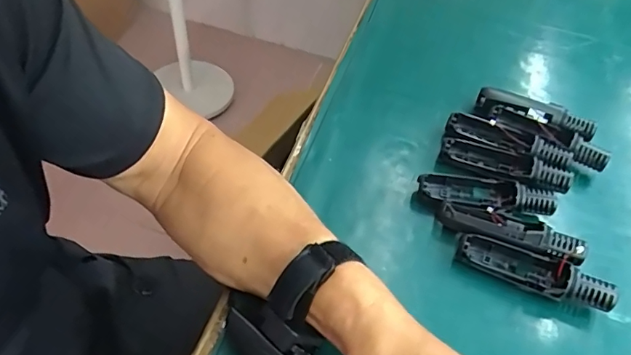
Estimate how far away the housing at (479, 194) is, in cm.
45.0
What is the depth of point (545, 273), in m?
0.386
